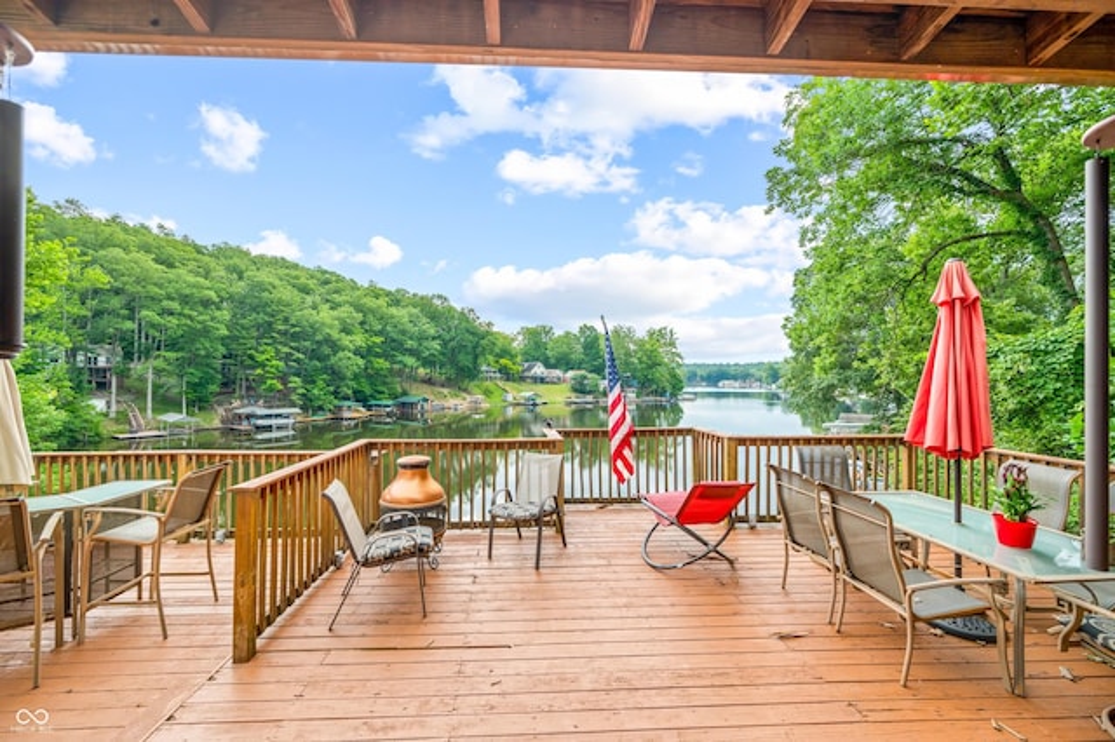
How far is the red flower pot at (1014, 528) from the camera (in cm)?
253.3
